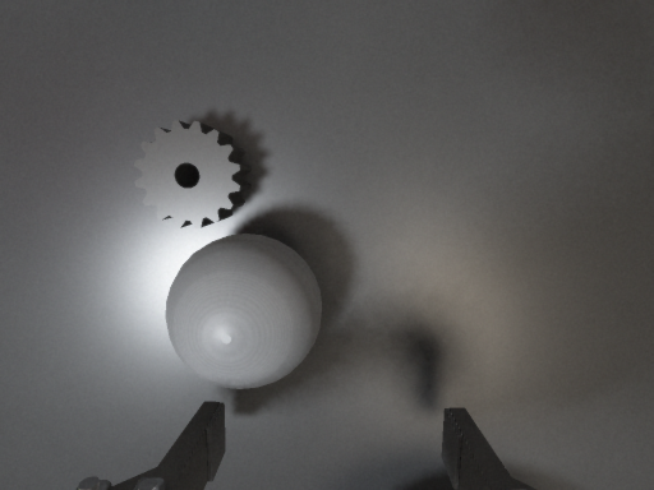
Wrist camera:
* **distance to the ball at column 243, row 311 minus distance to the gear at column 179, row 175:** -3 cm
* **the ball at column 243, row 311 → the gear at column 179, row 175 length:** 6 cm
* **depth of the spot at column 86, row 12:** 14 cm
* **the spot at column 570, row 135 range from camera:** 14 cm
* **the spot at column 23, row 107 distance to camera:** 15 cm
